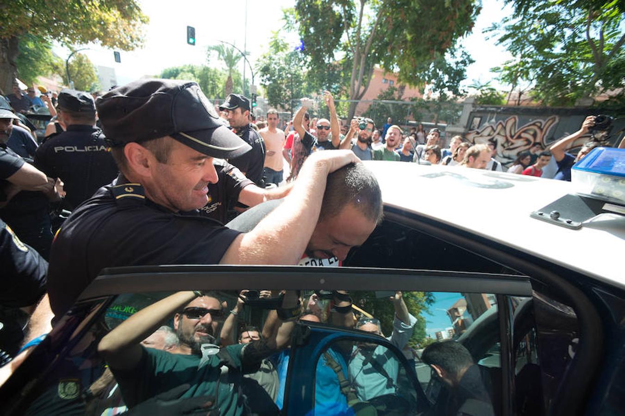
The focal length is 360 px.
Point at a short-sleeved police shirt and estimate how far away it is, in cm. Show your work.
Pixel: (128, 239)
Edge pixels: (51, 256), (237, 232)
Size in pixels = √((237 - 51)² + (256 - 232)²) = 188 px
Physical size ≈ 32.0 cm
Depth = focal length · physical size / size in pixels = 360 · 32.0 / 188 = 61.3 cm
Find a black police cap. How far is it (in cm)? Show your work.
Pixel: (167, 117)
Edge pixels: (97, 100), (250, 146)
Size in pixels = √((250 - 97)² + (146 - 100)²) = 160 px
Physical size ≈ 30.4 cm
Depth = focal length · physical size / size in pixels = 360 · 30.4 / 160 = 68.4 cm
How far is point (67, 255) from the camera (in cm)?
61.1
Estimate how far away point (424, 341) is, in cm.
51.1
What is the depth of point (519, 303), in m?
0.536
